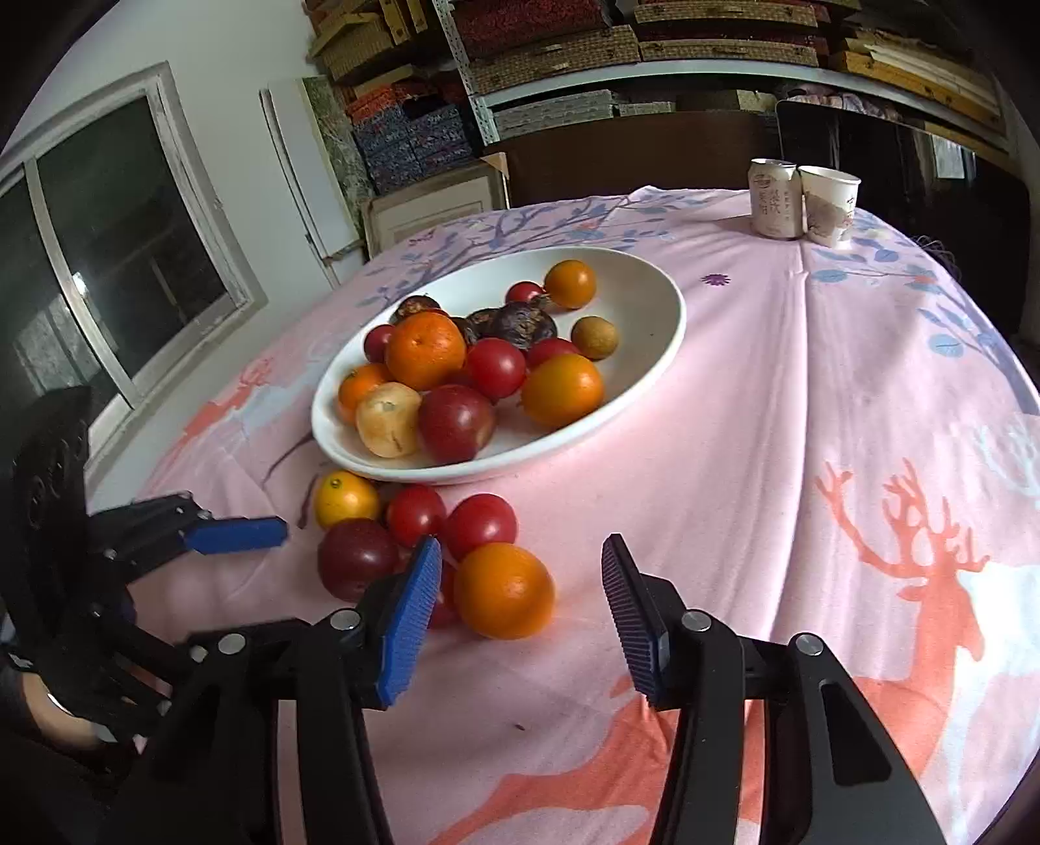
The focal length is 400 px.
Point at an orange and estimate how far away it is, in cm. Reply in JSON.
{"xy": [504, 591], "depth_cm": 12.8}
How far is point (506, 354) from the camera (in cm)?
19.5
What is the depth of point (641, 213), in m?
0.468
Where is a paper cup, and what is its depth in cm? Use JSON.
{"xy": [829, 205], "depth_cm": 26.9}
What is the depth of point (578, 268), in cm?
27.2
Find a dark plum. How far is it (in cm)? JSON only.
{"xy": [358, 558], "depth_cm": 15.4}
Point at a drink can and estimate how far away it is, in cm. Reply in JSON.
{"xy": [775, 198], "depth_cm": 30.9}
